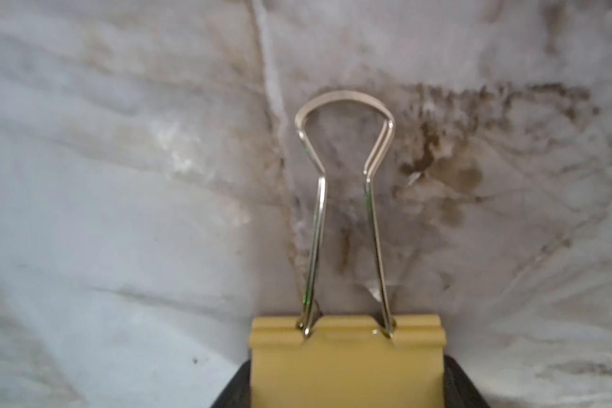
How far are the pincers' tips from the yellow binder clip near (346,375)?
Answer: about 0.016 meters
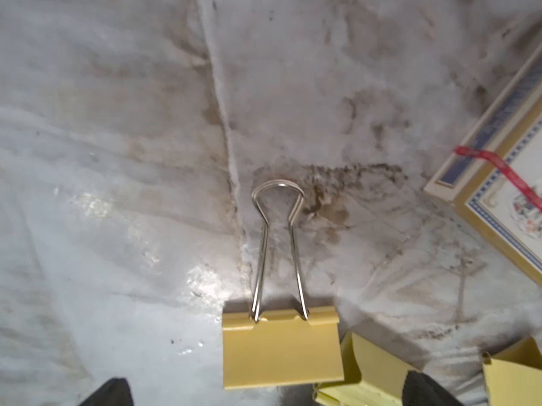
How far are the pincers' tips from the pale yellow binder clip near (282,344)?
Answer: about 0.029 meters
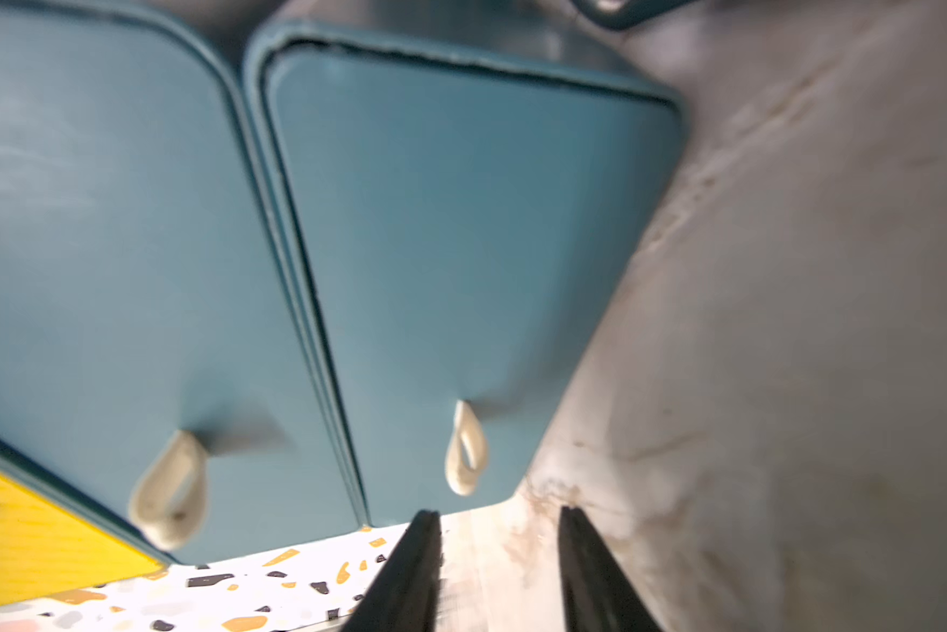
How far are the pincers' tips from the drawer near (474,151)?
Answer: about 0.085 meters
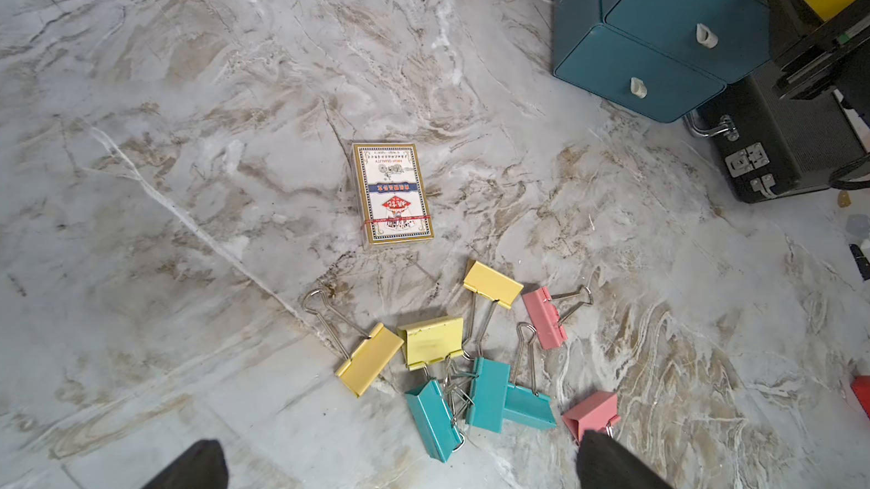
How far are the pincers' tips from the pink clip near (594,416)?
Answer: about 0.297 meters
